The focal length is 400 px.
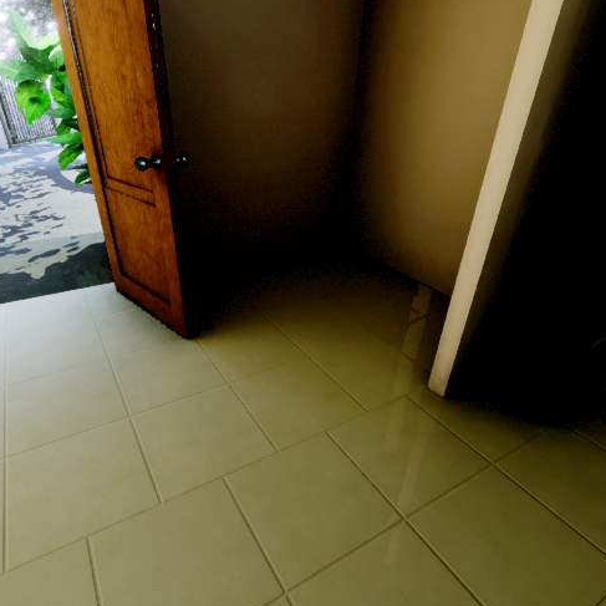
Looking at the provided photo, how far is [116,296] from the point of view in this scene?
2830mm

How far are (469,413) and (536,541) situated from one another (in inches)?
24.9

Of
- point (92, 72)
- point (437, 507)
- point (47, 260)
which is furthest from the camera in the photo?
point (47, 260)

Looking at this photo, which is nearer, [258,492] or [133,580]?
[133,580]

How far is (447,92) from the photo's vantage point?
2.76 m

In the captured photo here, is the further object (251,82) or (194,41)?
(251,82)

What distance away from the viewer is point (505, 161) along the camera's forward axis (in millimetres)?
1535

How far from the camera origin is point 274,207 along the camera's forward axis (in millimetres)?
3462

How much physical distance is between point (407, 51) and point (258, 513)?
307 cm

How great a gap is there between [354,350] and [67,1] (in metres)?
2.36

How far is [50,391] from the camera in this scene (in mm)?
1906

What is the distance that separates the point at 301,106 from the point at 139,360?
2313 millimetres

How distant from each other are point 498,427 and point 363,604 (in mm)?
1057

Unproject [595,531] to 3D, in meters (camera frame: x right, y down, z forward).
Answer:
(1.04, 0.82, 1.42)

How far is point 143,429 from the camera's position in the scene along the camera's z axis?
172 cm

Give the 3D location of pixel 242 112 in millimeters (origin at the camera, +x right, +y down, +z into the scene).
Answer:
(-452, -1372, 2997)

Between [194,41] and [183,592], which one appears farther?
[194,41]

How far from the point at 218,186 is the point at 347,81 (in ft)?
4.46

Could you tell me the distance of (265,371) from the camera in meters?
2.14

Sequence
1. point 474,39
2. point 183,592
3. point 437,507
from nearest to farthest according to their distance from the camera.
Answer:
point 183,592
point 437,507
point 474,39

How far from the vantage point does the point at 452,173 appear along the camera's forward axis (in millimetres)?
2840

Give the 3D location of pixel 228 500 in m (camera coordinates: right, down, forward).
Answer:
(-0.28, 0.75, 1.43)

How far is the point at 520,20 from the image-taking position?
2.32 metres
